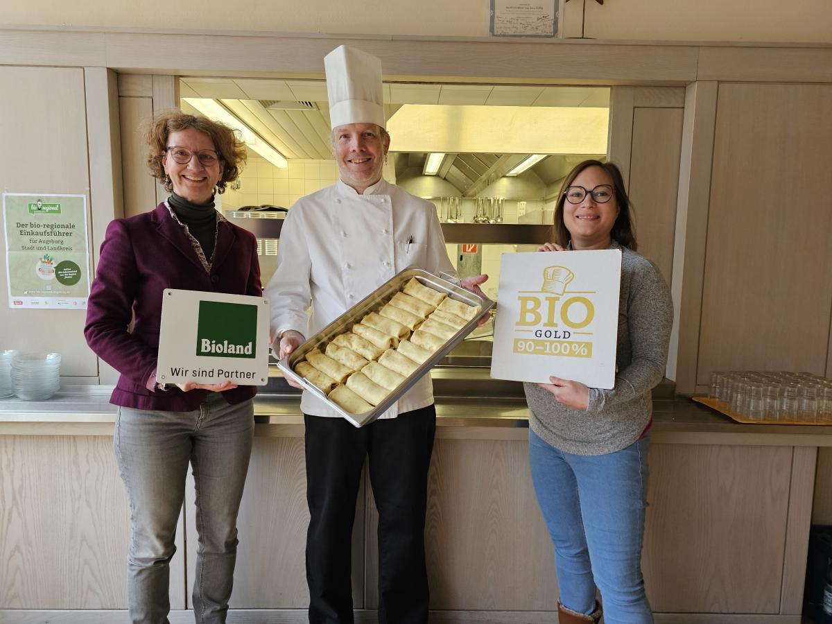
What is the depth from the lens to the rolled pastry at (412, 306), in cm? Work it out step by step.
Opposite edges: (393, 297), (431, 313)
True size across the line of sight ≈ 11.7 cm
Size in pixels = √((431 − 393)² + (313 − 297)²) = 41 px
Focal length ≈ 490 px
Depth = focal length × true size ÷ size in pixels = 490 × 11.7 ÷ 41 = 139.8 cm
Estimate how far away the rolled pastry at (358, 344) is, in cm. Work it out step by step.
Opposite edges: (337, 335), (380, 356)
True size across the line of sight ≈ 12.7 cm
Size in pixels = √((380 − 337)² + (356 − 335)²) = 48 px
Depth = focal length × true size ÷ size in pixels = 490 × 12.7 ÷ 48 = 129.6 cm
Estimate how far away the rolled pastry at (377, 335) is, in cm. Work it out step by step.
Opposite edges: (353, 326), (395, 346)
True size across the line of sight ≈ 12.8 cm
Size in pixels = √((395 − 353)² + (346 − 326)²) = 47 px
Depth = focal length × true size ÷ size in pixels = 490 × 12.8 ÷ 47 = 133.4 cm
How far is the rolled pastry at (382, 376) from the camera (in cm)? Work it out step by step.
Opposite edges: (365, 365), (399, 385)
True size across the line of sight ≈ 9.9 cm
Size in pixels = √((399 − 365)² + (385 − 365)²) = 39 px
Depth = focal length × true size ÷ size in pixels = 490 × 9.9 ÷ 39 = 124.4 cm
